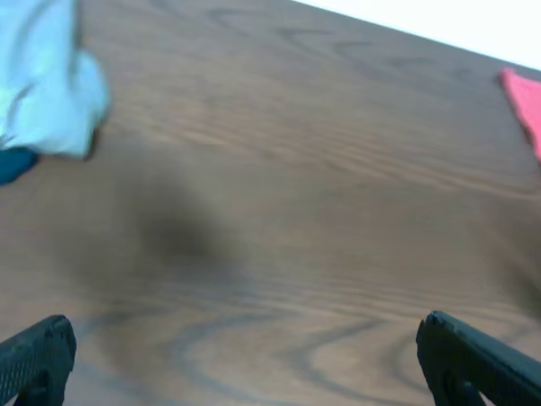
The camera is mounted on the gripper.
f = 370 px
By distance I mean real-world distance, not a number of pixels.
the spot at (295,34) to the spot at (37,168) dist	41.7 centimeters
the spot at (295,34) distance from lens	56.7 centimeters
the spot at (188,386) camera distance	28.8 centimeters
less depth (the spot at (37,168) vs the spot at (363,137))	the spot at (37,168)
